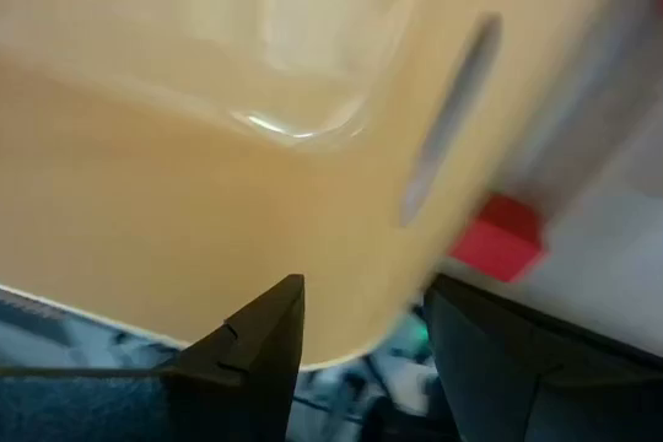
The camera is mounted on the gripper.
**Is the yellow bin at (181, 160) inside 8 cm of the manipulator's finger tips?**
no

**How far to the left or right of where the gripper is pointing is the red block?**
right by 7.0 cm

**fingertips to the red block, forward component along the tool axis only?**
approximately 8.2 cm

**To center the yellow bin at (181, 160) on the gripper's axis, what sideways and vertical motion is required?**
left by 8.0 cm, up by 2.1 cm

